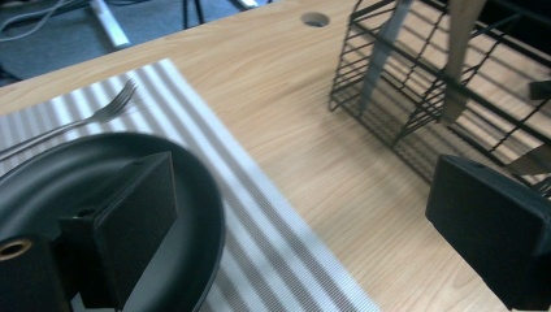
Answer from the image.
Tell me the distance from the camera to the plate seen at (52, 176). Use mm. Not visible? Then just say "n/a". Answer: 255 mm
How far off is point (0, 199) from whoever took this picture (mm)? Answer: 234 mm
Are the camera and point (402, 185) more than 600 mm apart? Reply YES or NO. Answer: NO
